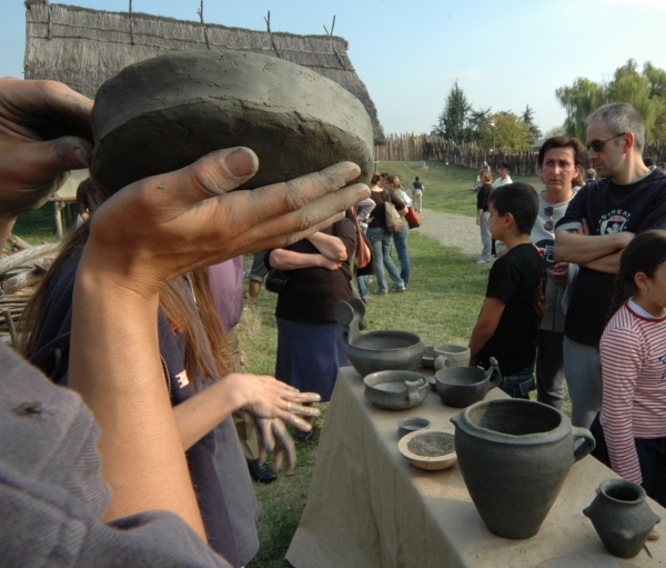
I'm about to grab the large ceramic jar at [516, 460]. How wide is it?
Roughly 25.3 cm.
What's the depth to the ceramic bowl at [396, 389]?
The ceramic bowl at [396, 389] sits about 225.0 cm away.
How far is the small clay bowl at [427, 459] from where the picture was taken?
176.1 cm from the camera.
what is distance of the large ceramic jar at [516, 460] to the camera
147.0 cm, roughly.
